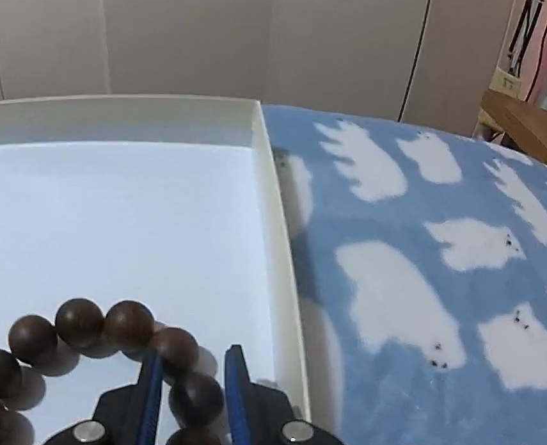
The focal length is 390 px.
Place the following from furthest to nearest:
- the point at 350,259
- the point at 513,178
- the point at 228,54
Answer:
the point at 228,54, the point at 513,178, the point at 350,259

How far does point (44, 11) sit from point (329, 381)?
3.167ft

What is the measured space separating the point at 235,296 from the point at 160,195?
0.241 feet

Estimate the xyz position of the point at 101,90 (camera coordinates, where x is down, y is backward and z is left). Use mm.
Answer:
(-333, -863, 406)

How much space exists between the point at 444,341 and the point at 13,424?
18.1cm

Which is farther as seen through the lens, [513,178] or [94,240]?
[513,178]

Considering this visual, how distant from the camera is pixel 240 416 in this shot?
0.280ft

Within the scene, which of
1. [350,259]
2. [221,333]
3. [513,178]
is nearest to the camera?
[221,333]

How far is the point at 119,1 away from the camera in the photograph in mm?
747

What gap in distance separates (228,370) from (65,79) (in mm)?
955

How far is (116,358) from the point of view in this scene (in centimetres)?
13.0

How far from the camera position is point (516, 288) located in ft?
0.65

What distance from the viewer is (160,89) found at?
0.90 metres

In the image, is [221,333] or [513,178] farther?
[513,178]

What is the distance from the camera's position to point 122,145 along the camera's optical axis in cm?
23.1

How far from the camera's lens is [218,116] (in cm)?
23.2

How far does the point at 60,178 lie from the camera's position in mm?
200

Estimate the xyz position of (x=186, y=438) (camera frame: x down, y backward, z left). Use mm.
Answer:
(63, -101, 23)

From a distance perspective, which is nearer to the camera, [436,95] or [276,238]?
[276,238]

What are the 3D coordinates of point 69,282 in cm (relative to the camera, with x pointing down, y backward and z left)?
(2.6, -15.4, 8.8)

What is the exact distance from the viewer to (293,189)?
8.83 inches

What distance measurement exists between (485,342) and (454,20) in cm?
102.0

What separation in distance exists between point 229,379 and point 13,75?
1.02 metres
